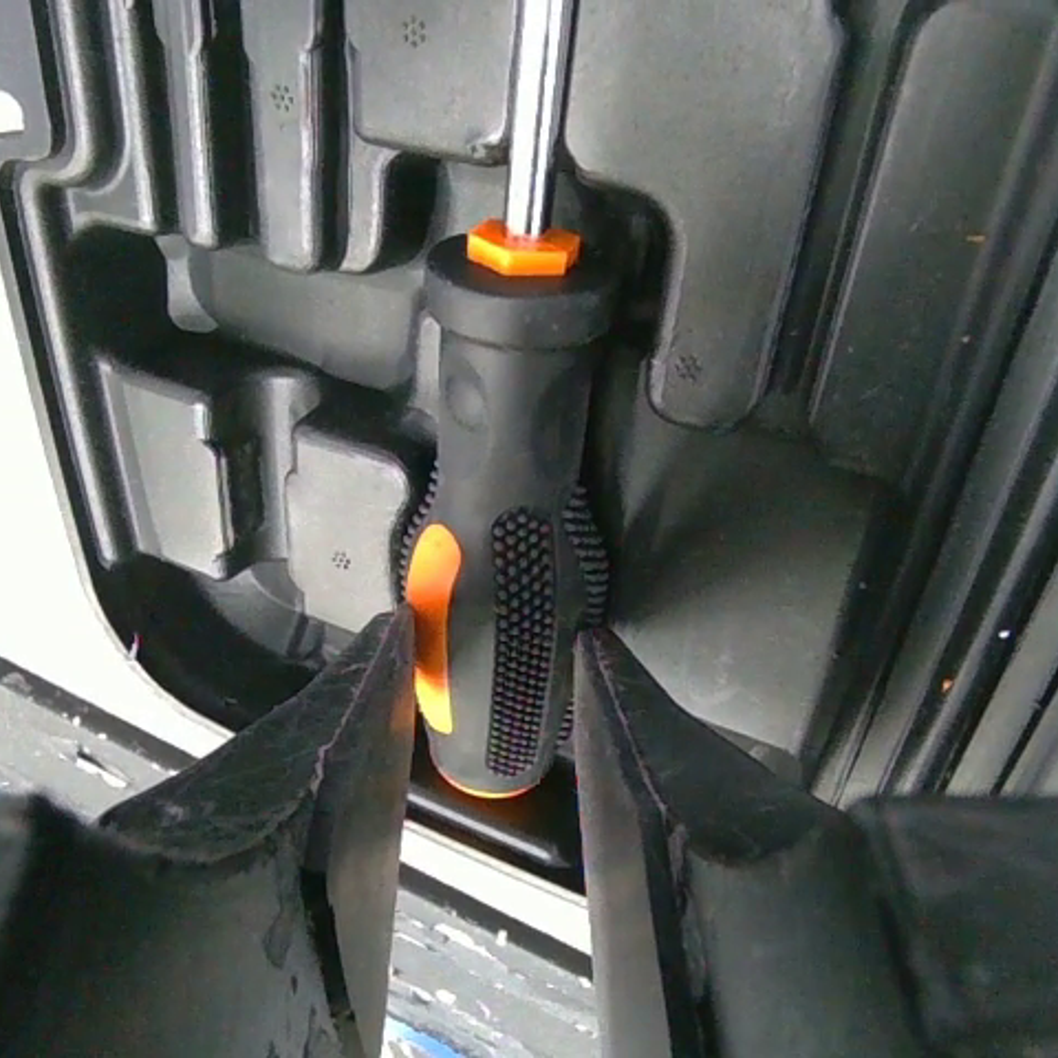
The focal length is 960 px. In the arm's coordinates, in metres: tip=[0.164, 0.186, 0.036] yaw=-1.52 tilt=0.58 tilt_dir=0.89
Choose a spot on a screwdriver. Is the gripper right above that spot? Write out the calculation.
Screwdriver: pixel (505, 567)
Going straight down, the gripper lands at: (495, 640)
Gap right in the picture ≈ 0.006 m
Gap up in the picture ≈ 0.019 m
Picture right, in the arm's axes = (cos(yaw), sin(yaw)) = (cos(-1.52), sin(-1.52)) = (0.051, -0.999)
Picture up, in the arm's axes = (-sin(yaw), cos(yaw)) = (0.999, 0.051)
Move = gap right * picture right + gap up * picture up = 0.006 * (0.051, -0.999) + 0.019 * (0.999, 0.051) = (0.019, -0.005) m
Goal = tip + move = (0.164, 0.186) + (0.019, -0.005) = (0.183, 0.181) m
Distance to move = sqrt(0.019^2 + (-0.005)^2) = 0.01965 m
Lined up (within 0.02 m)? 0.01965 < 0.02, so yes
